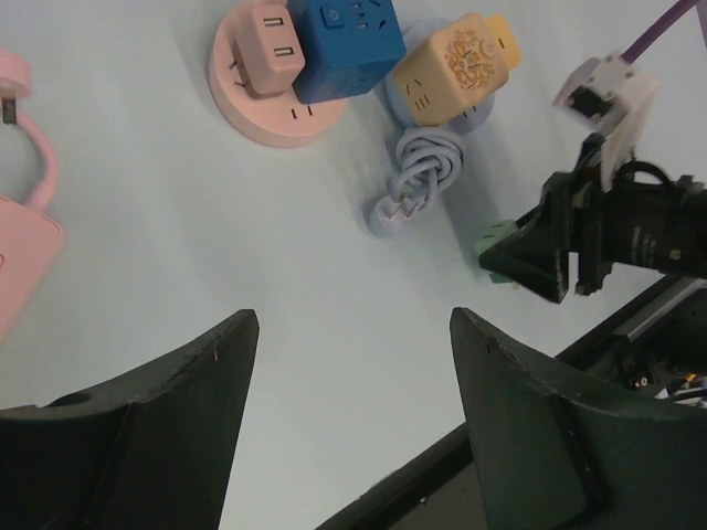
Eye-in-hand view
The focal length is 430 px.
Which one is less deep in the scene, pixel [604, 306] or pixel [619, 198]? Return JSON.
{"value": "pixel [619, 198]"}
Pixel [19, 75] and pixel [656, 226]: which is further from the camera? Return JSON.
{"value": "pixel [656, 226]"}
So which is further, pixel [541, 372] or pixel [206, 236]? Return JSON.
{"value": "pixel [206, 236]"}
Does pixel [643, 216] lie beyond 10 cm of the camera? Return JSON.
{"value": true}
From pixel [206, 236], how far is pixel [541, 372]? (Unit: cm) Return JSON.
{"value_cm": 26}
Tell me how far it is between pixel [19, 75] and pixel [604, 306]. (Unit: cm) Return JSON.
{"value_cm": 55}
